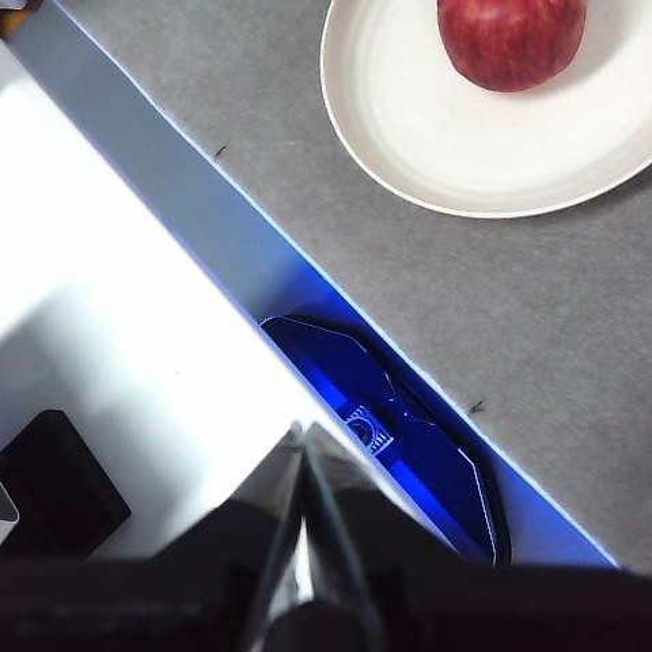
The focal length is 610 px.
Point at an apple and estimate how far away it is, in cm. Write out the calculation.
Location: (512, 40)
Edge pixels: (444, 46), (579, 46)
Apparent size = 579 - 444 = 135 px
True size ~ 6.2 cm
Distance = focal length * true size / apparent size = 610 * 6.2 / 135 = 28.0 cm
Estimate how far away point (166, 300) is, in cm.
37.5
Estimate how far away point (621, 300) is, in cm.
29.8
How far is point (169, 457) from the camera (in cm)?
34.9
